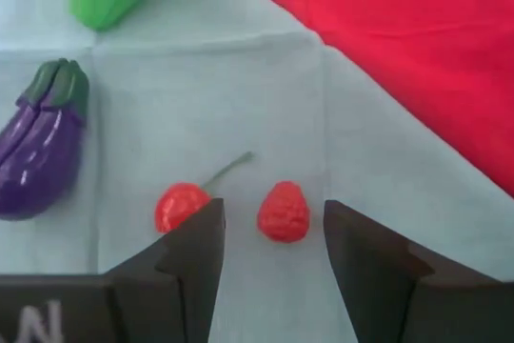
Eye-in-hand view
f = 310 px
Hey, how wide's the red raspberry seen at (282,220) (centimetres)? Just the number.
2.2
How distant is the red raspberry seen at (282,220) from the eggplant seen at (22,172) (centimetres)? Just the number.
10.5
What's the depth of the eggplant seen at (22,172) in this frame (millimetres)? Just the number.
120
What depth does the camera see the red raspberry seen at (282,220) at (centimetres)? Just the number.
13.0
